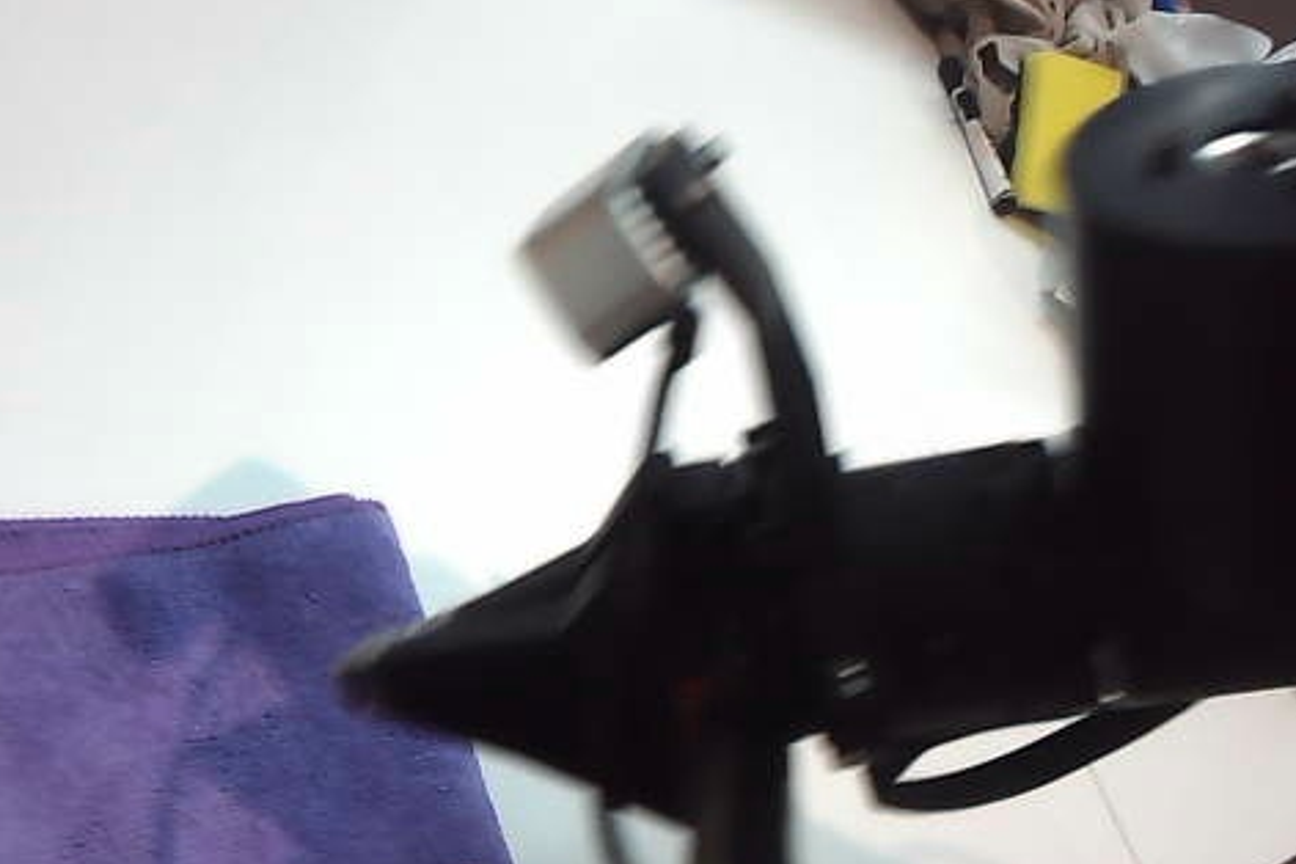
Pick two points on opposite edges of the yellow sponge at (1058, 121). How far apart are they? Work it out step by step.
True span ≈ 10.6 cm
Edge pixels: (1033, 206), (1078, 59)
Span in pixels = sqrt((1078 - 1033)^2 + (206 - 59)^2) = 154 px
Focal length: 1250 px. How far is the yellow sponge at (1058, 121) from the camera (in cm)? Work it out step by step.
Depth = focal length * true span / span in pixels = 1250 * 10.6 / 154 = 86.0 cm
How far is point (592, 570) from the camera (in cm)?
25.5
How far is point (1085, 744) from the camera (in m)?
0.247
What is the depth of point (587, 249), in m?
0.212
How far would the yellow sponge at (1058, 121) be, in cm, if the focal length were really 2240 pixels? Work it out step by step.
Depth = focal length * true span / span in pixels = 2240 * 10.6 / 154 = 154.2 cm
